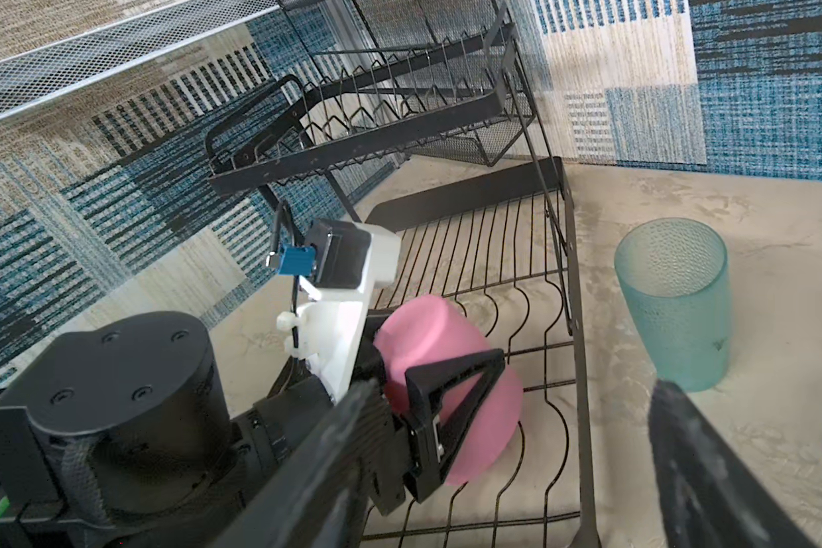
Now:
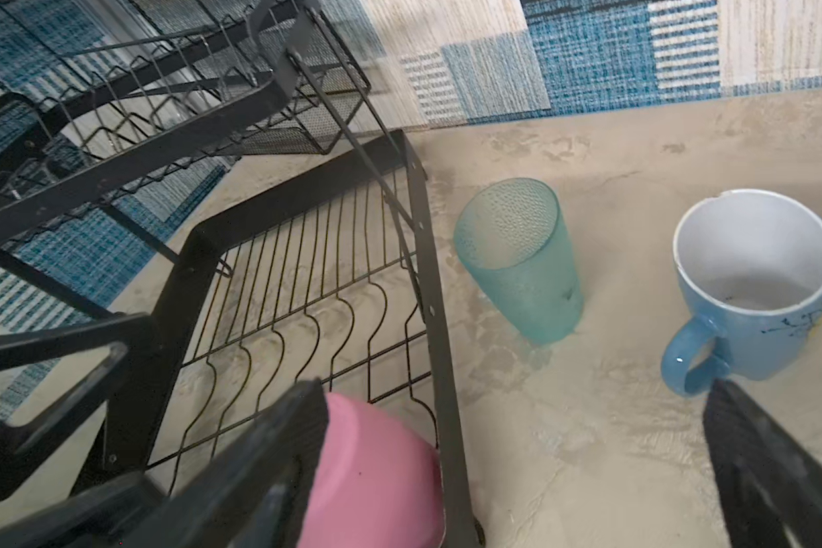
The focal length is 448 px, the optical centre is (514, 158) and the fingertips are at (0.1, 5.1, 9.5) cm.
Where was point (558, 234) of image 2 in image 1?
[720, 281]
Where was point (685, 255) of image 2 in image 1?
out of view
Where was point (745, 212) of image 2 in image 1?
out of view
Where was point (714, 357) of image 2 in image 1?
out of view
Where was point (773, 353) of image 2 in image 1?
out of view
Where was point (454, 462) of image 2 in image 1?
[585, 477]
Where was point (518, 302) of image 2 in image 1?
[668, 336]
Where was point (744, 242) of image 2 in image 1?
out of view
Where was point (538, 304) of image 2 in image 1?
[688, 344]
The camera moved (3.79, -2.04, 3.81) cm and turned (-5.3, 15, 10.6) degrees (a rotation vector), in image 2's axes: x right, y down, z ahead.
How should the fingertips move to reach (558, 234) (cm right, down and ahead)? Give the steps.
In image 1: (720, 281)
Lens distortion: small
With the camera's turn undone = (720, 281) rotated by (5.3, -15, -10.6) degrees = (602, 204)
Parallax in x = 602 - 558 = 44 px
Pixels from centre = 602 - 514 = 88 px
Depth = (focal length × move right - pixels from centre × move ahead) / parallax = (448 × 3.79 - 88 × 3.81) / 44 = (1697.92 - 335.28) / 44 = 1362.64 / 44 = 31.0 cm
Right of the camera ≈ 3.0 cm
Down from the camera ≈ 4.9 cm
Offset = (right, down, depth) - fingertips = (3.0, 4.9, 31.0) - (0.1, 5.1, 9.5) = (2.9, -0.2, 21.5) cm
Is that point where the fingertips would close? no
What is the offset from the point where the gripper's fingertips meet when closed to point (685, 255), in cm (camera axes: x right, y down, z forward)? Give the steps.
In image 1: out of view, so can't triangulate
Estimated depth ≈ 28.3 cm
Right of the camera ≈ 10.8 cm
Down from the camera ≈ 5.7 cm
Offset = (right, down, depth) - fingertips = (10.8, 5.7, 28.3) - (0.1, 5.1, 9.5) = (10.7, 0.6, 18.8) cm
Is that point where the fingertips would close? no
